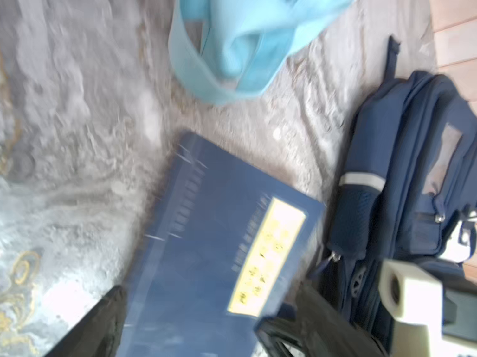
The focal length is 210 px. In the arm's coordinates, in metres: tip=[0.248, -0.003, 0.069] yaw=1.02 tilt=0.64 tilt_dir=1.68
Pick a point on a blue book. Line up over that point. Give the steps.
Blue book: pixel (229, 232)
Where the gripper would land: (167, 249)
Gap right in the image ≈ 0.045 m
Gap up in the image ≈ 0.004 m
Image right, in the arm's axes = (cos(yaw), sin(yaw)) = (cos(1.02), sin(1.02)) = (0.523, 0.852)
Image up, in the arm's axes = (-sin(yaw), cos(yaw)) = (-0.852, 0.523)
Move = gap right · image right + gap up · image up = 0.045 · (0.523, 0.852) + 0.004 · (-0.852, 0.523) = (0.020, 0.040) m
Goal = tip + move = (0.248, -0.003) + (0.020, 0.040) = (0.268, 0.037) m
Distance to move = √(0.020² + 0.040²) = 0.045 m
Lined up before the move (within 0.02 m)? 0.045 ≥ 0.02, so no
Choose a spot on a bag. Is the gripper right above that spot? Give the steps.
Bag: pixel (415, 174)
Where the gripper would land: (167, 249)
Gap right in the image ≈ 0.252 m
Gap up in the image ≈ 0.036 m
Image right, in the arm's axes = (cos(yaw), sin(yaw)) = (cos(1.02), sin(1.02)) = (0.523, 0.852)
Image up, in the arm's axes = (-sin(yaw), cos(yaw)) = (-0.852, 0.523)
Move = gap right · image right + gap up · image up = 0.252 · (0.523, 0.852) + 0.036 · (-0.852, 0.523) = (0.101, 0.234) m
Goal = tip + move = (0.248, -0.003) + (0.101, 0.234) = (0.349, 0.231) m
Distance to move = √(0.101² + 0.234²) = 0.255 m
Lined up (within 0.02 m)? 0.255 ≥ 0.02, so no
